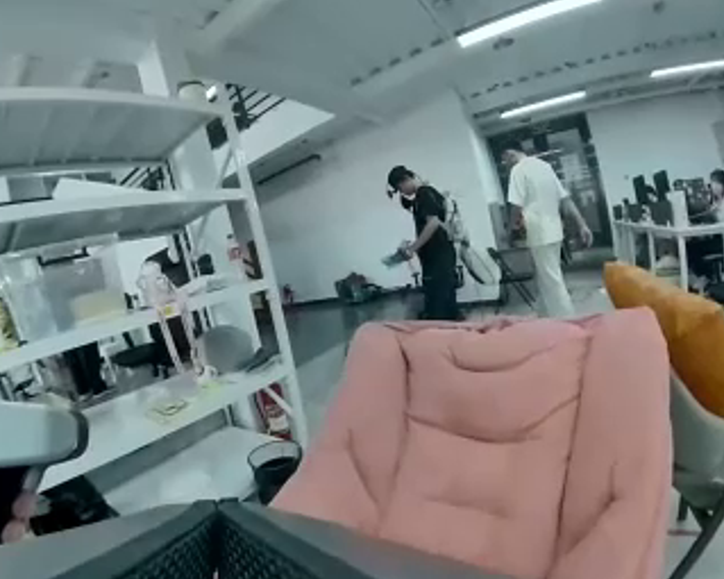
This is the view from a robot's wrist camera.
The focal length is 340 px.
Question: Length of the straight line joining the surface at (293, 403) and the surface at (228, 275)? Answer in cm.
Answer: 69.6

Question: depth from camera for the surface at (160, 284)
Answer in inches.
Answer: 41.9

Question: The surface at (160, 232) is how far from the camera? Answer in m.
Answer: 1.635

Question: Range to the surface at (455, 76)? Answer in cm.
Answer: 416.1

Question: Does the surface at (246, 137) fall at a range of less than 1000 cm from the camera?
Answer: yep

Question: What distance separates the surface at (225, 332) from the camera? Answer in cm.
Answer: 156.0

